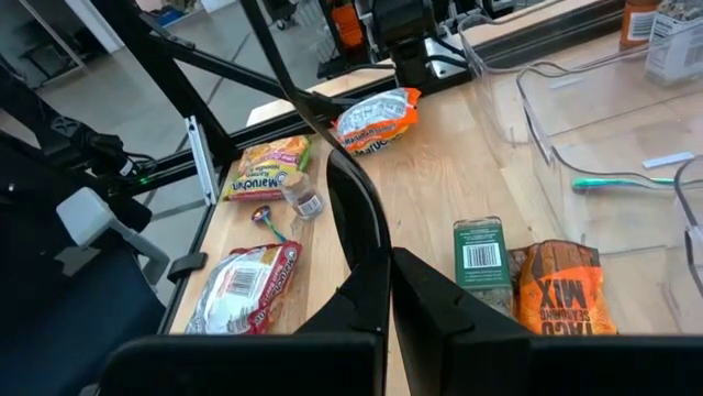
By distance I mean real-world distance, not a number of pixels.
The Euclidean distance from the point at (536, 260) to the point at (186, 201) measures 245.7 centimetres.
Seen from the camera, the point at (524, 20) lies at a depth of 60.1 centimetres.
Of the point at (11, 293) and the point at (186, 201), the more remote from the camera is the point at (186, 201).
